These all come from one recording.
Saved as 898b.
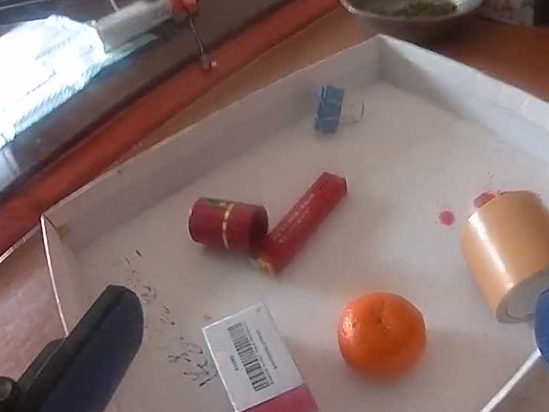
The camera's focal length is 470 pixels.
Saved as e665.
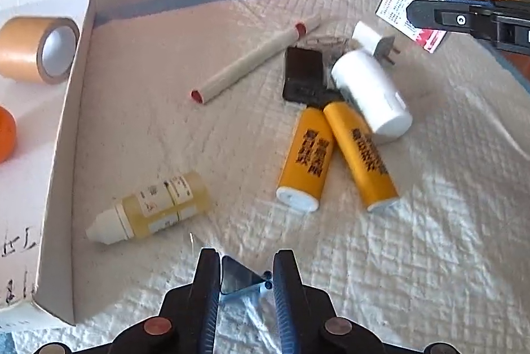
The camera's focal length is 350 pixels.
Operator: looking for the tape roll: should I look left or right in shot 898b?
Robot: right
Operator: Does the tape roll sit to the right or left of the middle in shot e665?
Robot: left
